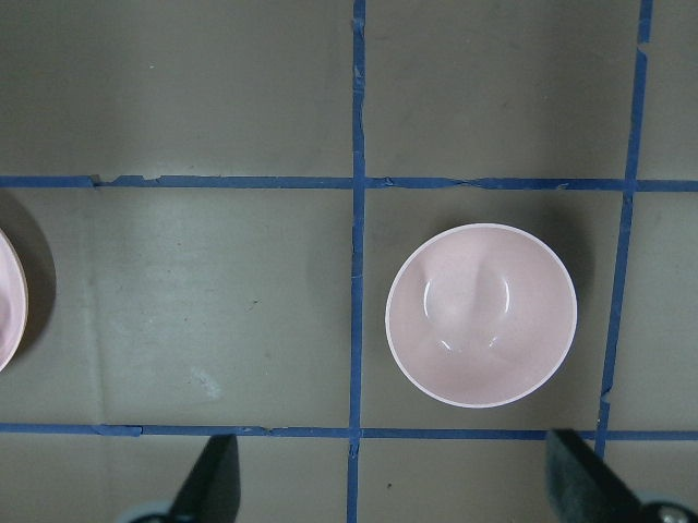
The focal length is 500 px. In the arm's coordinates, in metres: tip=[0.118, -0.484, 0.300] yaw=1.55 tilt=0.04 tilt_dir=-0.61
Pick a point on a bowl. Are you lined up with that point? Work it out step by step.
Bowl: pixel (482, 316)
Going straight down, the gripper lands at: (372, 284)
Gap right in the picture ≈ 0.100 m
Gap up in the picture ≈ -0.029 m
Picture right, in the arm's axes = (cos(yaw), sin(yaw)) = (cos(1.55), sin(1.55)) = (0.021, 1.000)
Picture up, in the arm's axes = (-sin(yaw), cos(yaw)) = (-1.000, 0.021)
Move = gap right × picture right + gap up × picture up = 0.100 × (0.021, 1.000) + (-0.029) × (-1.000, 0.021) = (0.031, 0.099) m
Goal = tip + move = (0.118, -0.484) + (0.031, 0.099) = (0.149, -0.385) m
Length of the move = √(0.031² + 0.099²) = 0.104 m
Lined up (within 0.02 m)? 0.104 ≥ 0.02, so no
